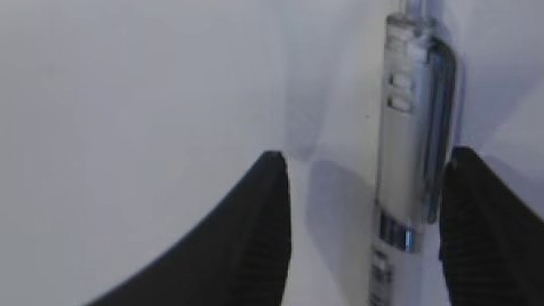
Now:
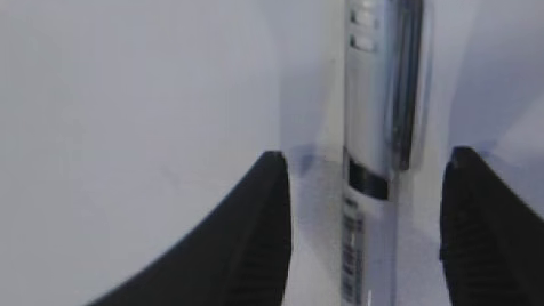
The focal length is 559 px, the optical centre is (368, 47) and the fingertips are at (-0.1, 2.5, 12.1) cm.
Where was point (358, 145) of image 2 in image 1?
[389, 198]
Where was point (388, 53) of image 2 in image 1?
[422, 113]
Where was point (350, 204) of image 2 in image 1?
[380, 256]
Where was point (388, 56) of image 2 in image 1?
[422, 116]
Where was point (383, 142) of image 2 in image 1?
[413, 196]
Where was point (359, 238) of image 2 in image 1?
[387, 288]
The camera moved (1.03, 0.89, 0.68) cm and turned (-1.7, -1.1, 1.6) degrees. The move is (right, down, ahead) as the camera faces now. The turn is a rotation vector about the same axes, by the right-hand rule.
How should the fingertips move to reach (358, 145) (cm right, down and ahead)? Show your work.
Match in image 1: (389, 198)
Lens distortion: small
With the camera's turn undone = (389, 198) rotated by (1.7, 1.1, -1.6) degrees = (404, 180)
Shift in x = 404 − 358 = 46 px
Pixels from centre = 404 − 368 = 36 px
Depth = (focal length × move right − pixels from centre × move ahead) / shift = (559 × 1.03 − 36 × 0.68) / 46 = (575.77 − 24.48) / 46 = 551.29 / 46 = 12.0 cm
Right of the camera = (x − centre x) × depth / focal length = (358 − 368) × 12.0 / 559 = -0.2 cm
Down from the camera = (y − centre y) × depth / focal length = (145 − 47) × 12.0 / 559 = 2.1 cm
Offset = (right, down, depth) − fingertips = (-0.2, 2.1, 12.0) − (-0.1, 2.5, 12.1) = (-0.1, -0.4, -0.1) cm
Between the fingers? yes
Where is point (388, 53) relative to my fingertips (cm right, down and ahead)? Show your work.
Match in image 1: (422, 113)
Lens distortion: small
With the camera's turn undone = (422, 113) rotated by (1.7, 1.1, -1.6) degrees = (434, 95)
Shift in x = 434 − 388 = 46 px
Pixels from centre = 434 − 368 = 66 px
Depth = (focal length × move right − pixels from centre × move ahead) / shift = (559 × 1.03 − 66 × 0.68) / 46 = (575.77 − 44.88) / 46 = 530.89 / 46 = 11.5 cm
Right of the camera = (x − centre x) × depth / focal length = (388 − 368) × 11.5 / 559 = 0.4 cm
Down from the camera = (y − centre y) × depth / focal length = (53 − 47) × 11.5 / 559 = 0.1 cm
Offset = (right, down, depth) − fingertips = (0.4, 0.1, 11.5) − (-0.1, 2.5, 12.1) = (0.5, -2.4, -0.6) cm
Between the fingers? no
